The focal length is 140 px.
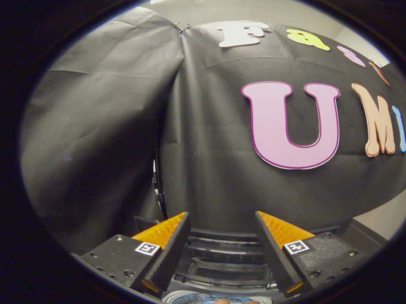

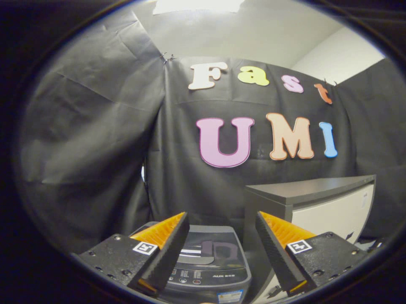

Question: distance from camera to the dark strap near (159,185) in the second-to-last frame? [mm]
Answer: 393 millimetres

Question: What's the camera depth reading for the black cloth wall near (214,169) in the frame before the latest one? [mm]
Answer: 401 millimetres

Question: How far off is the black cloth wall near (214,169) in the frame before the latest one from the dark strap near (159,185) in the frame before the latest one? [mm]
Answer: 176 millimetres

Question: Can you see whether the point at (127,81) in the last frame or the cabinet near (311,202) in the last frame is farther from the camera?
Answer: the point at (127,81) in the last frame

